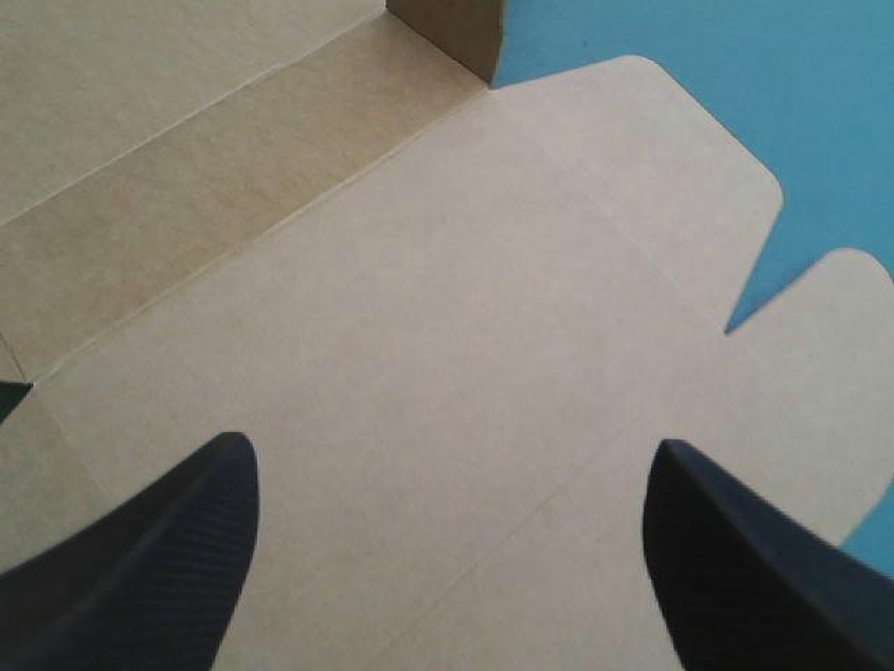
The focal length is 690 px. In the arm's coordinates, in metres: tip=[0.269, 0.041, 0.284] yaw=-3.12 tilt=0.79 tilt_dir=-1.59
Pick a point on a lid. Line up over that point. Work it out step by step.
Lid: pixel (461, 266)
Spot straight below the gripper: (422, 564)
Gap right in the image ≈ 0.016 m
Gap up in the image ≈ 0.149 m
Image right, in the arm's axes = (cos(yaw), sin(yaw)) = (cos(-3.12), sin(-3.12)) = (-1.000, -0.022)
Image up, in the arm's axes = (-sin(yaw), cos(yaw)) = (0.022, -1.000)
Move = gap right × image right + gap up × image up = 0.016 × (-1.000, -0.022) + 0.149 × (0.022, -1.000) = (-0.013, -0.149) m
Target = tip + move = (0.269, 0.041) + (-0.013, -0.149) = (0.256, -0.108) m
Length of the move = √((-0.013)² + (-0.149)²) = 0.150 m
Lined up before moving (within 0.02 m)? 0.150 ≥ 0.02, so no
